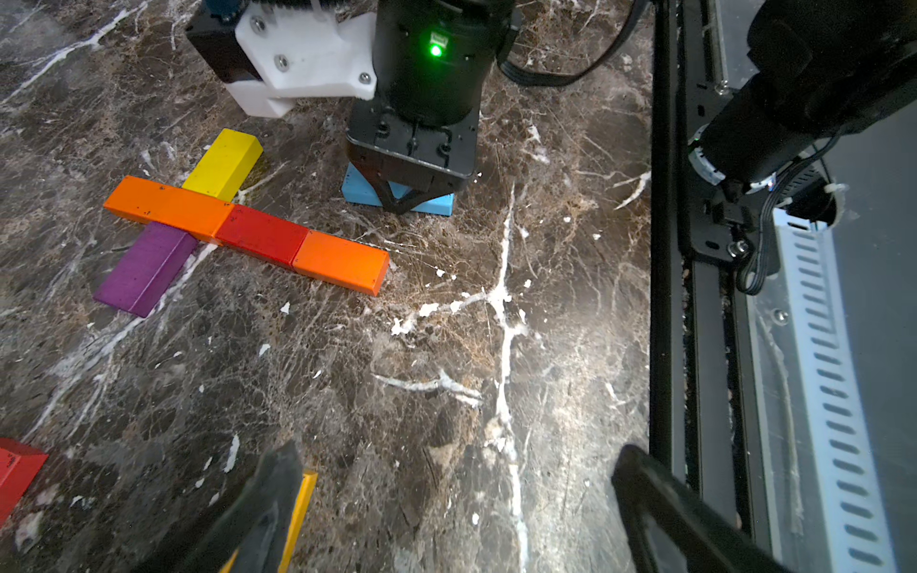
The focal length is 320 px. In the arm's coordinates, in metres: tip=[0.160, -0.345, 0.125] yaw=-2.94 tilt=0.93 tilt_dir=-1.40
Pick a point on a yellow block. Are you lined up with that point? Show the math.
Yellow block: pixel (218, 175)
Going straight down, the gripper lands at: (443, 453)
Gap right in the image ≈ -0.177 m
Gap up in the image ≈ 0.179 m
Image right, in the arm's axes = (cos(yaw), sin(yaw)) = (cos(-2.94), sin(-2.94)) = (-0.980, -0.200)
Image up, in the arm's axes = (-sin(yaw), cos(yaw)) = (0.200, -0.980)
Move = gap right × image right + gap up × image up = -0.177 × (-0.980, -0.200) + 0.179 × (0.200, -0.980) = (0.209, -0.140) m
Target = tip + move = (0.160, -0.345) + (0.209, -0.140) = (0.369, -0.485) m
Distance to move = √(0.209² + (-0.140)²) = 0.252 m
Lined up (within 0.02 m)? 0.252 ≥ 0.02, so no
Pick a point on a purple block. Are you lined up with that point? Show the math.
Purple block: pixel (138, 281)
Going straight down, the gripper lands at: (443, 453)
Gap right in the image ≈ -0.204 m
Gap up in the image ≈ 0.096 m
Image right, in the arm's axes = (cos(yaw), sin(yaw)) = (cos(-2.94), sin(-2.94)) = (-0.980, -0.200)
Image up, in the arm's axes = (-sin(yaw), cos(yaw)) = (0.200, -0.980)
Move = gap right × image right + gap up × image up = -0.204 × (-0.980, -0.200) + 0.096 × (0.200, -0.980) = (0.219, -0.053) m
Target = tip + move = (0.160, -0.345) + (0.219, -0.053) = (0.379, -0.398) m
Distance to move = √(0.219² + (-0.053)²) = 0.225 m
Lined up (within 0.02 m)? 0.225 ≥ 0.02, so no
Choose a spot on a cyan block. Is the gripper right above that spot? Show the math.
Cyan block: pixel (358, 192)
Going straight down, the gripper lands at: (443, 453)
Gap right in the image ≈ -0.068 m
Gap up in the image ≈ 0.170 m
Image right, in the arm's axes = (cos(yaw), sin(yaw)) = (cos(-2.94), sin(-2.94)) = (-0.980, -0.200)
Image up, in the arm's axes = (-sin(yaw), cos(yaw)) = (0.200, -0.980)
Move = gap right × image right + gap up × image up = -0.068 × (-0.980, -0.200) + 0.170 × (0.200, -0.980) = (0.101, -0.153) m
Target = tip + move = (0.160, -0.345) + (0.101, -0.153) = (0.261, -0.498) m
Distance to move = √(0.101² + (-0.153)²) = 0.183 m
Lined up (within 0.02 m)? 0.183 ≥ 0.02, so no
